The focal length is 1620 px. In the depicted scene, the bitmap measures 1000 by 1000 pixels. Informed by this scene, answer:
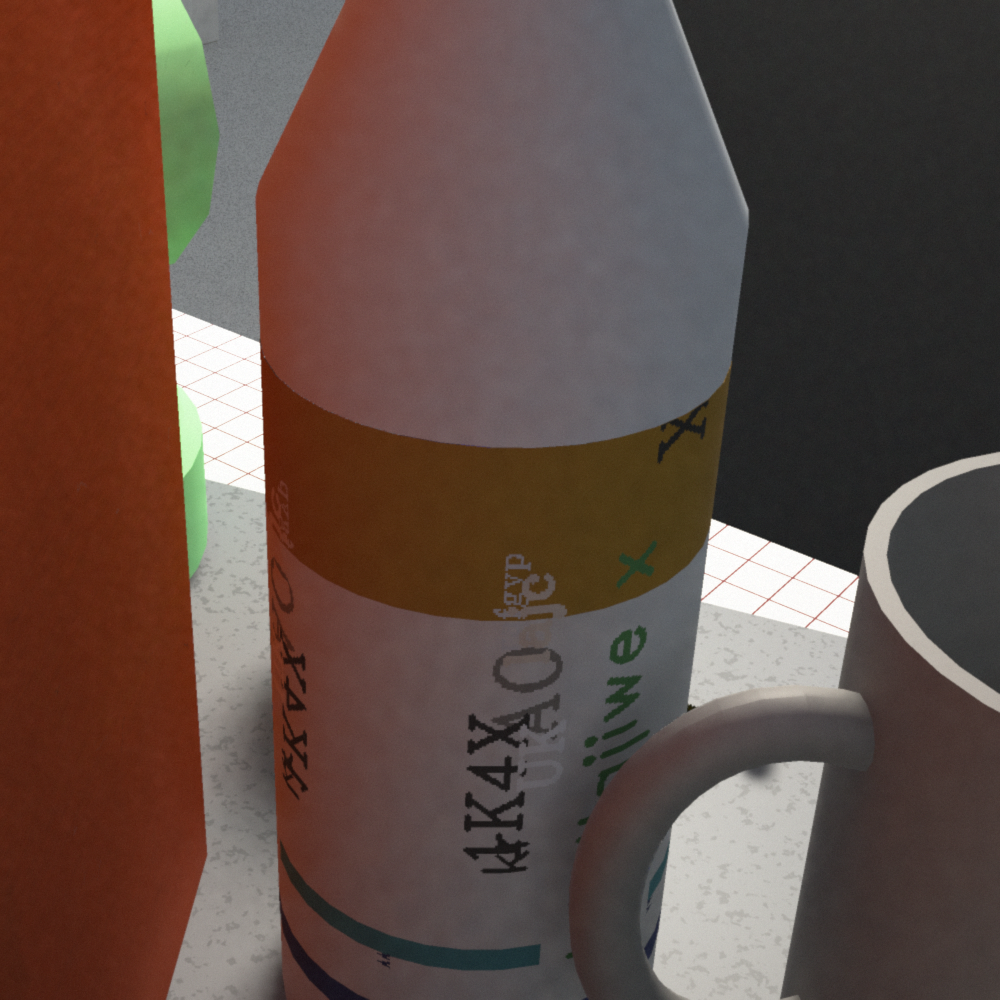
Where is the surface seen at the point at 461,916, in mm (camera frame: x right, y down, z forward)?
(-6, 60, 233)

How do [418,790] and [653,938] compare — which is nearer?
[418,790]

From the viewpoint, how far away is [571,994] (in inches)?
9.70

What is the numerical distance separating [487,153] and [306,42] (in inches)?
119.30

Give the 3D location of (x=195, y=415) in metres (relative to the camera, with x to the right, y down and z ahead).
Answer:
(-0.072, -0.020, 0.383)

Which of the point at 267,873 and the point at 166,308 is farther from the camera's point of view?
the point at 267,873

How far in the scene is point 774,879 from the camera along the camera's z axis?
0.991 feet

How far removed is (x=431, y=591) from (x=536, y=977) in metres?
0.071

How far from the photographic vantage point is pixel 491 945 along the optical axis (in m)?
0.236

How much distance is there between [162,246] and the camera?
0.775ft

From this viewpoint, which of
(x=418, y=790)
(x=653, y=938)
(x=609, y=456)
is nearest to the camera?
(x=609, y=456)

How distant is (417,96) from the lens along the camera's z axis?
184 mm

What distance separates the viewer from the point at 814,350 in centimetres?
70.1

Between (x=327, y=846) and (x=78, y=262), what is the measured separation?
94 mm

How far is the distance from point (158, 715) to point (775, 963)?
0.383 feet

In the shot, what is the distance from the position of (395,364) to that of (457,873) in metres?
0.079

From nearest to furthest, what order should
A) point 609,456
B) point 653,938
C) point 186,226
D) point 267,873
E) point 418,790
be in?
point 609,456 < point 418,790 < point 653,938 < point 267,873 < point 186,226

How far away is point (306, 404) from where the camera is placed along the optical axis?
203 mm

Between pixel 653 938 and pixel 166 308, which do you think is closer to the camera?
pixel 166 308

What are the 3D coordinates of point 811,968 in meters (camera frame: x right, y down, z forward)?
(0.045, 0.068, 0.233)

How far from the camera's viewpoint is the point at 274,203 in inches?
7.82

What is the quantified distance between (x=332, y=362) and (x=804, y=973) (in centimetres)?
11.5

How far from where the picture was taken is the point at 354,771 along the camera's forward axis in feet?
0.740
